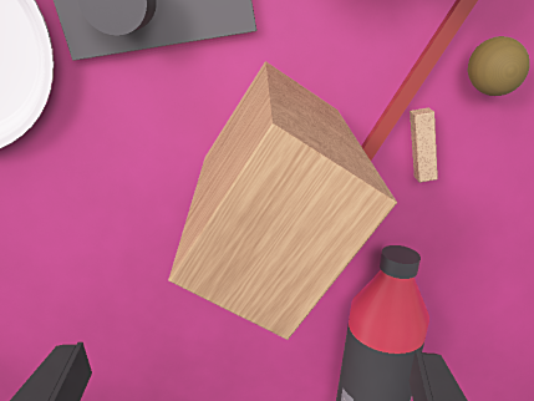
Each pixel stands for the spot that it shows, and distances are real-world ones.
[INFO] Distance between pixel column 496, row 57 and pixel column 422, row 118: 6.2 centimeters
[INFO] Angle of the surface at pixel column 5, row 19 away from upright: 90 degrees
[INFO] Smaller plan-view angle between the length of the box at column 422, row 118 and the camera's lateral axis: 79 degrees
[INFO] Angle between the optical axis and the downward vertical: 23 degrees
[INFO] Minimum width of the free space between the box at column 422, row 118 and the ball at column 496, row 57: 3.1 centimeters
